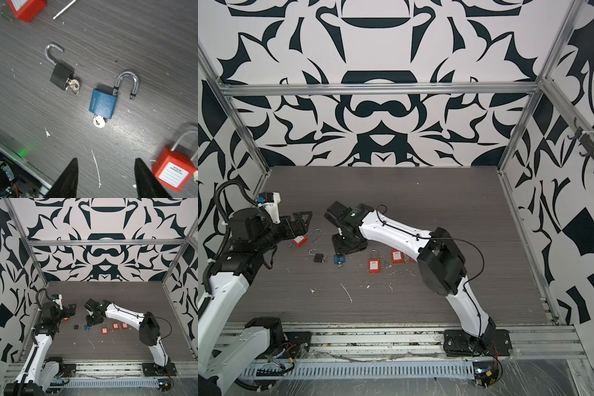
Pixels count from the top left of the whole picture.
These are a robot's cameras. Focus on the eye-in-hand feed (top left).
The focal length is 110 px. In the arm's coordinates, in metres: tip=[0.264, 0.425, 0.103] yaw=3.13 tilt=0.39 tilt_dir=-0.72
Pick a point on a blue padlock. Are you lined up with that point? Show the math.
Blue padlock: at (102, 103)
Spot straight below the gripper: (123, 121)
Gap right in the image ≈ -0.029 m
Gap up in the image ≈ 0.030 m
Image right, in the arm's axes = (cos(yaw), sin(yaw)) = (cos(3.13), sin(3.13)) = (-1.000, 0.012)
Image up, in the arm's axes = (-sin(yaw), cos(yaw)) = (-0.012, -1.000)
Move = gap right × image right + gap up × image up = -0.029 × (-1.000, 0.012) + 0.030 × (-0.012, -1.000) = (0.029, -0.030) m
New position = tip + move = (0.264, 0.425) + (0.029, -0.030) = (0.293, 0.395) m
Distance to move = √(0.029² + (-0.030)²) = 0.042 m
Lined up (within 0.02 m)? 0.042 ≥ 0.02, so no
